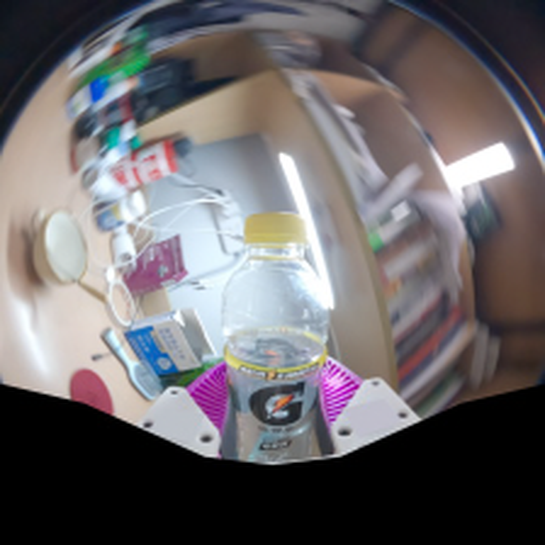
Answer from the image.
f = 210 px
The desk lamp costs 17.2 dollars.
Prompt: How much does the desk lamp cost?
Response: 17.2 dollars

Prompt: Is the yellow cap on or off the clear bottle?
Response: The yellow cap is on the bottle.

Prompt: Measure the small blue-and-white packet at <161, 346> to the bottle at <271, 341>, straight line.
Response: approximately 37.2 centimetres

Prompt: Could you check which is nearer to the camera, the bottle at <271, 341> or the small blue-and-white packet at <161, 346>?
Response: the bottle

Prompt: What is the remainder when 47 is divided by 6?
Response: The remainder is 5.

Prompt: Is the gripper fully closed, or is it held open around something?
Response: Held open around a bottle

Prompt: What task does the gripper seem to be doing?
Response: Picking up or moving a bottle

